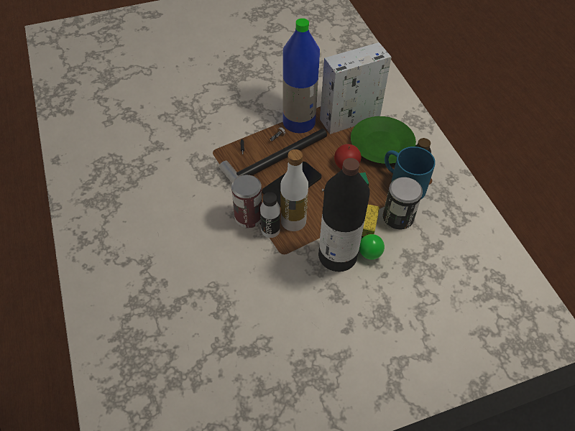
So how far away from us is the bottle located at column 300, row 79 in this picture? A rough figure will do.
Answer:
approx. 1.4 m
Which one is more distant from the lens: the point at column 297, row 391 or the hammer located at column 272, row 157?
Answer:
the hammer located at column 272, row 157
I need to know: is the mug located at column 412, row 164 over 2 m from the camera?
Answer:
no
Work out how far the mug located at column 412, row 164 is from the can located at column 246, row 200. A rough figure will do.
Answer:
approx. 0.4 m
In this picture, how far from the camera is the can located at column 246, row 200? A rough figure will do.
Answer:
approx. 1.3 m
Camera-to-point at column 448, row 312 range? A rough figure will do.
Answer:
approx. 1.2 m
